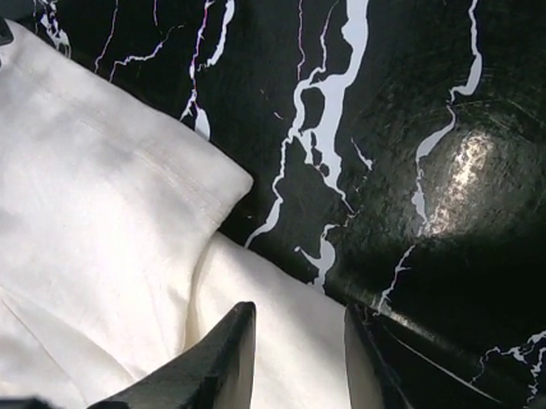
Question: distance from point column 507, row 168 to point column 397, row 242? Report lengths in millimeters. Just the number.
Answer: 38

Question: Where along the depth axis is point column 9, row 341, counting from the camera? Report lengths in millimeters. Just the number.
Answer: 321

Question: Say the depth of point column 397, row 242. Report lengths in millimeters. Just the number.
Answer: 149

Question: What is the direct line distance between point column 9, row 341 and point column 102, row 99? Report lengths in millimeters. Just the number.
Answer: 190

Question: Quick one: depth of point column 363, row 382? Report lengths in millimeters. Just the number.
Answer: 102

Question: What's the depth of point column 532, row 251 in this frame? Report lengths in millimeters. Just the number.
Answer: 124

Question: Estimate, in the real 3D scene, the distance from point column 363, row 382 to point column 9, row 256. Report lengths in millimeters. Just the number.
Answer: 224

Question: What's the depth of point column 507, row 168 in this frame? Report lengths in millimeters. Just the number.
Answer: 126

